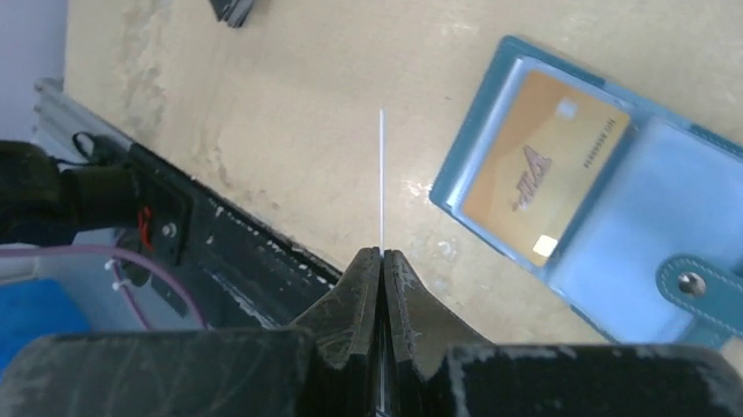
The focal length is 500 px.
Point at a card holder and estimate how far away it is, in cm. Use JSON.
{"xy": [698, 220], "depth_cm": 20.4}
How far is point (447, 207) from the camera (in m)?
0.281
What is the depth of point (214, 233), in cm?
44.6
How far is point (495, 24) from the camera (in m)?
0.270
